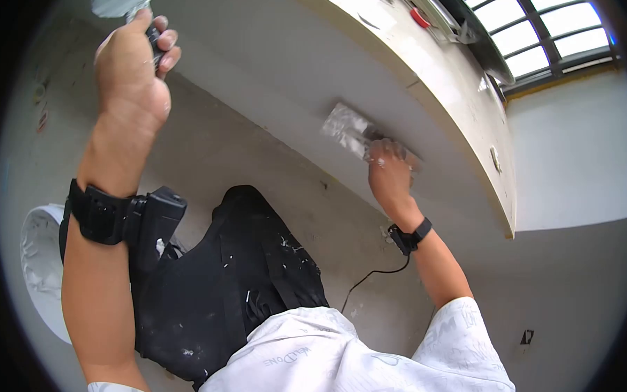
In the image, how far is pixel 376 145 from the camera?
1.266 feet

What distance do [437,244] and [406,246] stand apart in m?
0.07

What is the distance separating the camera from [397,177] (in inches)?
14.22

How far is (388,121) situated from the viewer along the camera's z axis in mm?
372

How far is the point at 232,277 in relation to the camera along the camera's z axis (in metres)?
0.34

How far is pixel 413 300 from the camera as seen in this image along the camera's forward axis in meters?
0.93

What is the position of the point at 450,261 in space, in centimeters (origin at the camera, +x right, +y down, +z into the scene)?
(24.4, 11.9, 31.3)

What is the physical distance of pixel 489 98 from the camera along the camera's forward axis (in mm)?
515

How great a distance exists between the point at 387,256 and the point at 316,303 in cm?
59.3

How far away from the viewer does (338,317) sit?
412 millimetres

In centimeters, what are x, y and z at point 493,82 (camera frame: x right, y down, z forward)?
(82.8, -52.5, 61.9)

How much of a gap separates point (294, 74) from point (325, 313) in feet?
1.68

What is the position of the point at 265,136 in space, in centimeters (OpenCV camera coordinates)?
(-16.0, -19.6, 68.4)

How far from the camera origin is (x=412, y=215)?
35.5cm

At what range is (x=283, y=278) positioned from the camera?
0.42 metres
